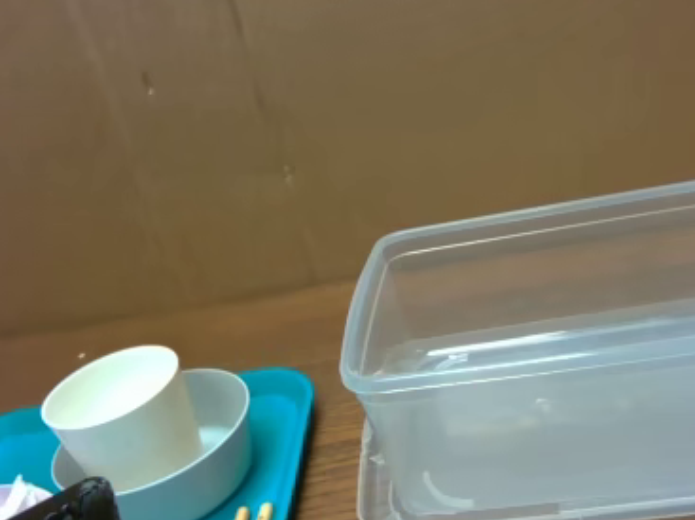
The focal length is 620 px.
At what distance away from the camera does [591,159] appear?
0.569m

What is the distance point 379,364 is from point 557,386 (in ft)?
0.344

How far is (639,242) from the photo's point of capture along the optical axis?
0.407m

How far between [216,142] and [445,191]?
227mm

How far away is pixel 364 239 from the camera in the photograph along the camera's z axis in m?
0.635

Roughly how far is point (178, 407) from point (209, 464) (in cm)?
3.6

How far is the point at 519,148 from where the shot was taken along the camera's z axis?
575 millimetres

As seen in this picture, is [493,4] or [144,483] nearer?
[144,483]

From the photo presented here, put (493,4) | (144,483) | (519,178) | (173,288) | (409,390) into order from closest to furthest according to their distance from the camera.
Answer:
(409,390), (144,483), (493,4), (519,178), (173,288)

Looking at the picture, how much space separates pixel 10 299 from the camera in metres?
0.726

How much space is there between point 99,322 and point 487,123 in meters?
0.477

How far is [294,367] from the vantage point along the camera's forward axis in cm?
51.0

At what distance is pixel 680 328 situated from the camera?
408mm

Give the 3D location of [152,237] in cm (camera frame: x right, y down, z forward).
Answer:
(-20.1, -2.3, 66.7)

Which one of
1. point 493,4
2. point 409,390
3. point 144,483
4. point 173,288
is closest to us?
point 409,390

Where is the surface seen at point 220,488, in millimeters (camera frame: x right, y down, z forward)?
(-73, 134, 362)

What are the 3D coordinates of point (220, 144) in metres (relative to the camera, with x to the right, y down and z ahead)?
(-0.120, -0.111, 0.615)

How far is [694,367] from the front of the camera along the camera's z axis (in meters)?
0.250

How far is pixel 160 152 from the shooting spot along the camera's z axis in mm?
627

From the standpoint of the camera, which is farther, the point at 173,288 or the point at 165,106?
the point at 173,288

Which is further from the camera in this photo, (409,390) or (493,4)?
(493,4)

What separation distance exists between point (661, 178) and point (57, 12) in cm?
57.6

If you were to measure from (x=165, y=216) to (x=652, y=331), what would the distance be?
1.566 feet
